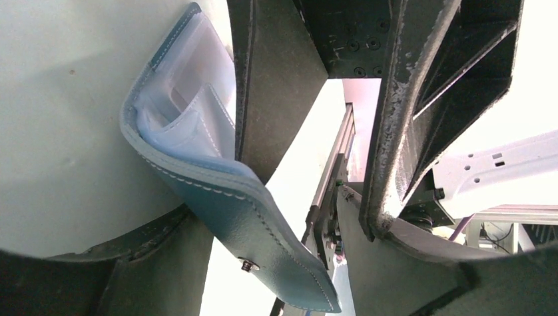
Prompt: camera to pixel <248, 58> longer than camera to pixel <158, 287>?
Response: yep

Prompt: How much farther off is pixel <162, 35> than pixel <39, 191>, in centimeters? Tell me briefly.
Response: Relative to pixel <39, 191>, pixel <162, 35> is further back by 4.8 centimetres.

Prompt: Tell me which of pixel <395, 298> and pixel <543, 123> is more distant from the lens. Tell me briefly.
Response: Between pixel <543, 123> and pixel <395, 298>, the one that lies farther from the camera is pixel <543, 123>.

